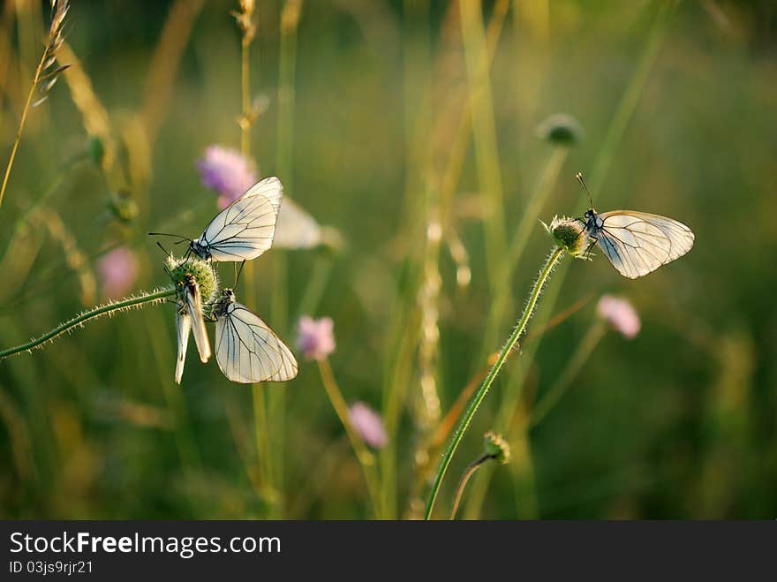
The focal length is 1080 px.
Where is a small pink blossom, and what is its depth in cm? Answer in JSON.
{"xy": [226, 173], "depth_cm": 41.8}
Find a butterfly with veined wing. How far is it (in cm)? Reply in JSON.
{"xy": [636, 238], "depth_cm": 36.1}
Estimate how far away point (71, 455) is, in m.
0.56
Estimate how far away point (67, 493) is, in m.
0.54
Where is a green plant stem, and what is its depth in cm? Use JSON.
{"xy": [494, 374], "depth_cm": 31.0}
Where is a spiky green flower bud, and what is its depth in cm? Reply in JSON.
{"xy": [198, 273], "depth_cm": 33.2}
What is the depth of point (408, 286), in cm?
48.8
